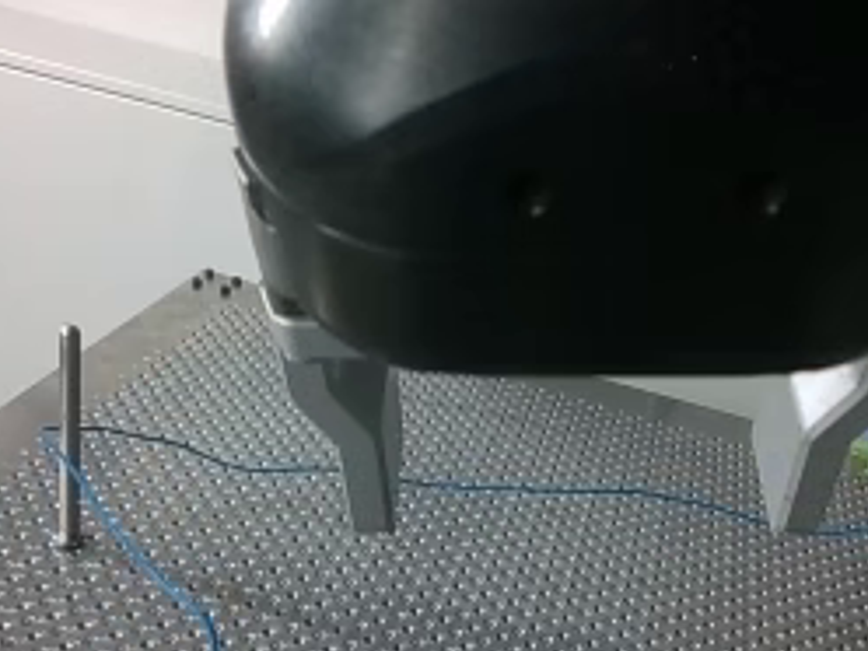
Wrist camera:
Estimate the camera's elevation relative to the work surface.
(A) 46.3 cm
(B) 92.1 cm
(A)
